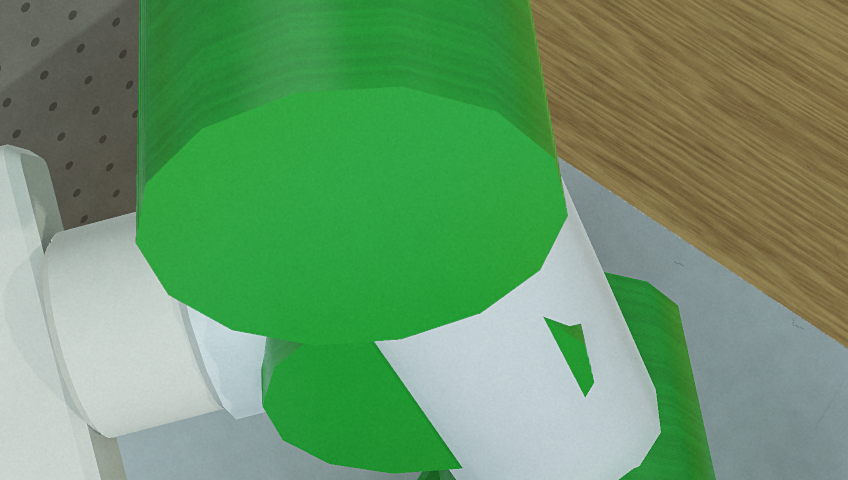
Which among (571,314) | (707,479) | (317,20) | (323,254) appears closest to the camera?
(317,20)

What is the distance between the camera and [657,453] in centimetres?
56.9

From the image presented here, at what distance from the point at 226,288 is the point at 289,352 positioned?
79 mm

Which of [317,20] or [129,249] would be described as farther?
[129,249]

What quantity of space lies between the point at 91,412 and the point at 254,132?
0.621ft

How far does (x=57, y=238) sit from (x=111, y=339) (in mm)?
44

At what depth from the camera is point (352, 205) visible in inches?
14.95

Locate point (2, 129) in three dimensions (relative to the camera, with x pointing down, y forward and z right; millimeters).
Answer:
(-68, 1010, -261)

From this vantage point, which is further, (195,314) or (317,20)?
(195,314)

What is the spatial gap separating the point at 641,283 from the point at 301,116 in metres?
0.29

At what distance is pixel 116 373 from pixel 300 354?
67 millimetres

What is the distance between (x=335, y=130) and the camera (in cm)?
35.7

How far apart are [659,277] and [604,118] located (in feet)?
3.10

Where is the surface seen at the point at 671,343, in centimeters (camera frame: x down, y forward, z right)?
(3.9, 61.1, 9.3)

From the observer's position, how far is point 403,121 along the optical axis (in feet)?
1.17

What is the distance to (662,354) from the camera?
59.9 cm

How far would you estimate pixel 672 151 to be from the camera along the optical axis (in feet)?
5.55

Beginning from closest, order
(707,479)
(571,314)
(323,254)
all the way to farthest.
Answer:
1. (323,254)
2. (571,314)
3. (707,479)

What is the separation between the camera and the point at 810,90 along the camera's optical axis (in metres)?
1.74

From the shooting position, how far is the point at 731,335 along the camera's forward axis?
76.8cm

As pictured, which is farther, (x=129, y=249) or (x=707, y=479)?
(x=707, y=479)

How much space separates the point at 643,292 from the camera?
613mm

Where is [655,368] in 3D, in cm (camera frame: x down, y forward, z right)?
(4.7, 59.3, 8.4)
